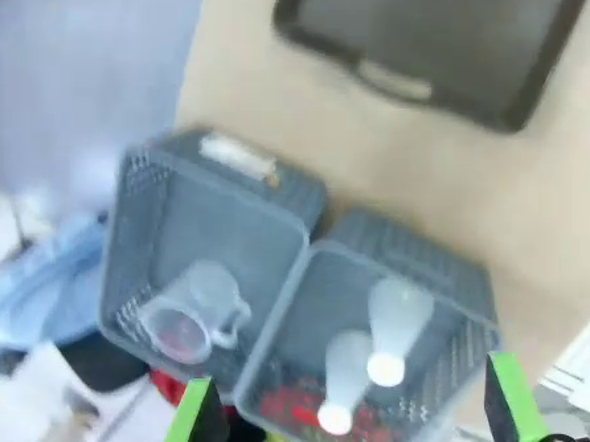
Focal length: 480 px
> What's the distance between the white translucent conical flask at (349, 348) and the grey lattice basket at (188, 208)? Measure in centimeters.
Around 28.8 centimeters.
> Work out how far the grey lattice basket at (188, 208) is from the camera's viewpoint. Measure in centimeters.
Around 64.0 centimeters.
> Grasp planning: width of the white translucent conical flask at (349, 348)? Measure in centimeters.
Around 5.4 centimeters.
